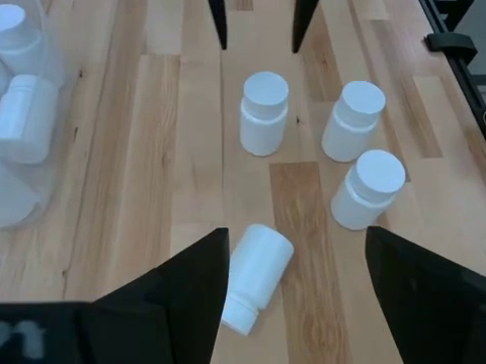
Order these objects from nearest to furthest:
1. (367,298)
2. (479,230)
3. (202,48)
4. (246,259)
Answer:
(246,259)
(367,298)
(479,230)
(202,48)

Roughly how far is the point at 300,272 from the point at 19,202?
230mm

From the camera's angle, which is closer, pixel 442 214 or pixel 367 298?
pixel 367 298

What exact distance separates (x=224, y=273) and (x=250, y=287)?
132 mm

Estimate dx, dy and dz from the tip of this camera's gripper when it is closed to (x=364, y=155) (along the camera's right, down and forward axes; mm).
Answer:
(68, -40, 122)

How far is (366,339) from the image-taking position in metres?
0.236

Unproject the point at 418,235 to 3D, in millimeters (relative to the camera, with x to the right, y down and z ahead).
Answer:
(154, 47, 273)

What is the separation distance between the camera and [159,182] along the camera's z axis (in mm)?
298

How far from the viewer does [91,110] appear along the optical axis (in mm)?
336

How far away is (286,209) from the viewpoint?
286 mm

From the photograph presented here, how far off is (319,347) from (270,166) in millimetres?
157

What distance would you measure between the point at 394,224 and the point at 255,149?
0.142 m

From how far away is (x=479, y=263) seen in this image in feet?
0.857

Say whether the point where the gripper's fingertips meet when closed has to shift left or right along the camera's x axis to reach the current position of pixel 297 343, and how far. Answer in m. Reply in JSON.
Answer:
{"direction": "right", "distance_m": 0.020}

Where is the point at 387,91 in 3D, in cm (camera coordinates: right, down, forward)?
(16.1, -10.1, 35.4)

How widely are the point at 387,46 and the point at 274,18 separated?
0.474ft

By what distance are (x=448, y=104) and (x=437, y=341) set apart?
1.177 ft

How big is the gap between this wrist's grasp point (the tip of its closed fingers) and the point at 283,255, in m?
0.127

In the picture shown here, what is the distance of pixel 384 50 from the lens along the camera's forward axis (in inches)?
15.13

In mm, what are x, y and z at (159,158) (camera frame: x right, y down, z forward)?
(-76, -22, 310)

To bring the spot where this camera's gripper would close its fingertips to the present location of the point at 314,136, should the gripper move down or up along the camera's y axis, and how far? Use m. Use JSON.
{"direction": "up", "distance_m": 0.065}

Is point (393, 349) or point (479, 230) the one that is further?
point (479, 230)

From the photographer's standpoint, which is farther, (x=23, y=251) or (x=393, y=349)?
(x=23, y=251)

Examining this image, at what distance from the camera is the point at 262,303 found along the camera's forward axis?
221 mm

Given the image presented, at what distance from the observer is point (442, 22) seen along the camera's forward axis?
413 millimetres

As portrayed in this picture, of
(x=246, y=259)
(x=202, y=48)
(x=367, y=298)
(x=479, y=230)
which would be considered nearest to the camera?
(x=246, y=259)

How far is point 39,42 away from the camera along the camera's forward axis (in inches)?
12.12
